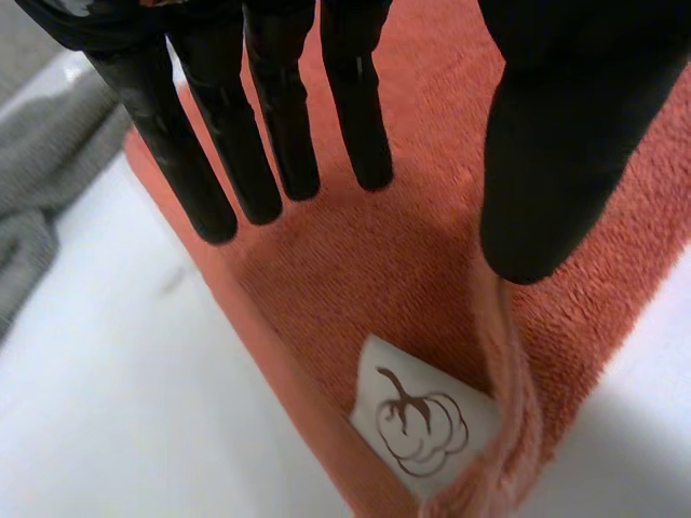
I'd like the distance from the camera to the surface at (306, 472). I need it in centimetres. The depth is 15.2 centimetres.
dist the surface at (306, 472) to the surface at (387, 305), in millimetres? 67 millimetres
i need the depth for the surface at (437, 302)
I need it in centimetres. The camera is 15.7 centimetres from the surface at (437, 302).
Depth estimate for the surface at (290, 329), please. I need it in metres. It's roughly 0.176 metres from the lens.
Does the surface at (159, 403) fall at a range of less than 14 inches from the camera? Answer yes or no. yes
